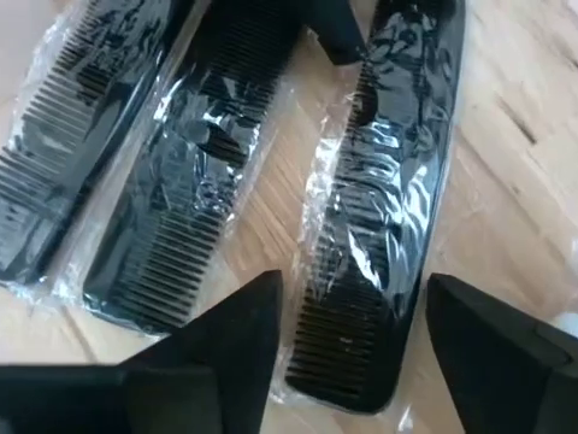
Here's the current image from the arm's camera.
[request] How far must the fingertips go to be at the black comb at column 355, row 315 in cm?
[reply] 1.7 cm
